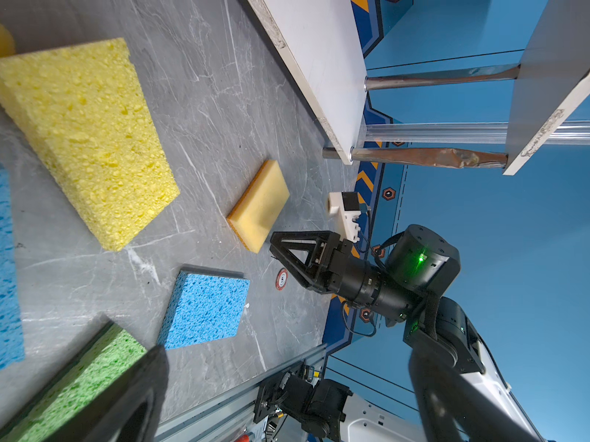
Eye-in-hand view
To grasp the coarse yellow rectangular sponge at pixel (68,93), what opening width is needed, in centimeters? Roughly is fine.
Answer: Best guess: 8 centimeters.
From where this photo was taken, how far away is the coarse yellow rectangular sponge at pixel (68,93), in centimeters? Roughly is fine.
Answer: Its depth is about 14 centimeters.
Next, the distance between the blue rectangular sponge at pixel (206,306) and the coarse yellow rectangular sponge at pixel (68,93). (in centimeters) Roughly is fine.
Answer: roughly 23 centimeters
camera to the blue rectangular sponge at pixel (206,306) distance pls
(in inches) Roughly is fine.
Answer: Somewhere near 12 inches.
